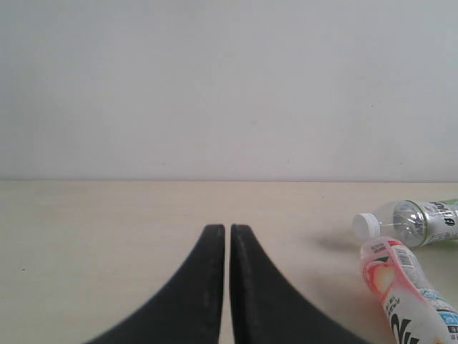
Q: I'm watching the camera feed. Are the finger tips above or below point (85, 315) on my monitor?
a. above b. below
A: a
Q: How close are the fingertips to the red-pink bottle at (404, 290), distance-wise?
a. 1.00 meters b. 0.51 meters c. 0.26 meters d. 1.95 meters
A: c
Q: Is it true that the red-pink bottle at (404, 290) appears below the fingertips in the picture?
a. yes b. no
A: a
